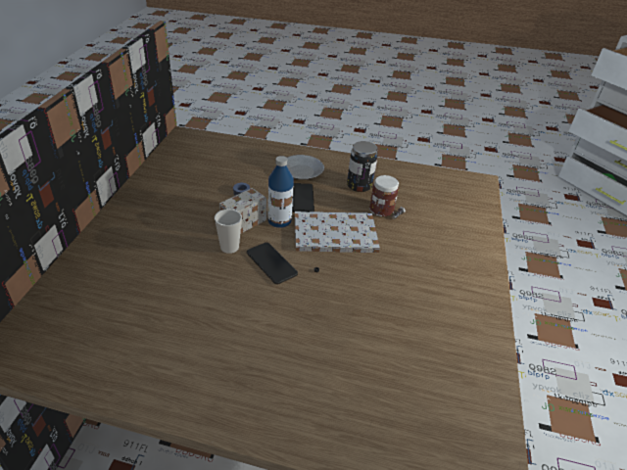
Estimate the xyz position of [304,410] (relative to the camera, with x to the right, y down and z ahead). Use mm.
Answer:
(-19, 347, 1028)

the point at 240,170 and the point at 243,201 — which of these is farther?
the point at 240,170

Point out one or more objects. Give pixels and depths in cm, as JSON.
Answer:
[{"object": "bottle", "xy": [280, 195], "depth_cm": 139.4}, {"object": "phone", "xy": [271, 262], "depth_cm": 133.9}, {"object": "plate", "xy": [304, 166], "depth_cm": 171.2}, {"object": "box", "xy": [248, 208], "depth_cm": 140.1}]

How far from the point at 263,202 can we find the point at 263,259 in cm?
18.0

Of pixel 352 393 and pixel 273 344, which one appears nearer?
pixel 352 393

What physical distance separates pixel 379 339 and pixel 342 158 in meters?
0.775

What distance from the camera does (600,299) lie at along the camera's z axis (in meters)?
2.222

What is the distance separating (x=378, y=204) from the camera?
1.506 metres

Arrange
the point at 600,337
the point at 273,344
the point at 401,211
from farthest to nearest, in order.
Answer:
the point at 600,337, the point at 401,211, the point at 273,344

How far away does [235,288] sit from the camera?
1.271 metres

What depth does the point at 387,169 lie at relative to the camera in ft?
5.695

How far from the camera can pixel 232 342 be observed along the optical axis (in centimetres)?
114.3

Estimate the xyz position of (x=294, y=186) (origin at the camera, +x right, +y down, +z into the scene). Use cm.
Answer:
(-6.0, -15.1, 161.3)

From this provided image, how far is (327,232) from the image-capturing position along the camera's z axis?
56.54 inches

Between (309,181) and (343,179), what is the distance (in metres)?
0.112

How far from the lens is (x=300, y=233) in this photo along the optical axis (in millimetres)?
1425

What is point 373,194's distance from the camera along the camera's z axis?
4.937 feet

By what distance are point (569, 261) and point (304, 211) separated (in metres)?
1.459
